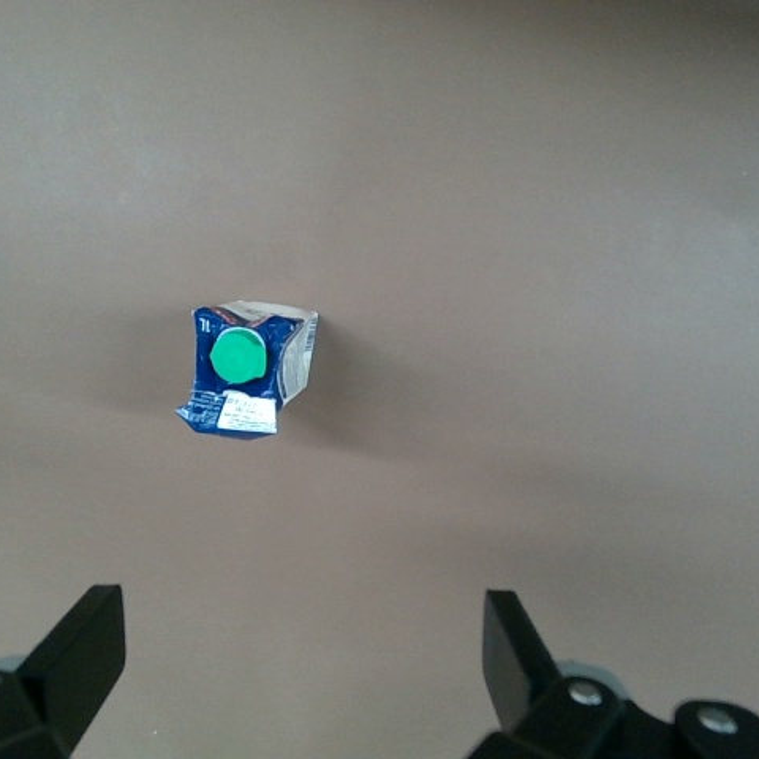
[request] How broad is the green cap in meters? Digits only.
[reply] 0.034
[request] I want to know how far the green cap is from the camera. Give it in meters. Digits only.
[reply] 0.370
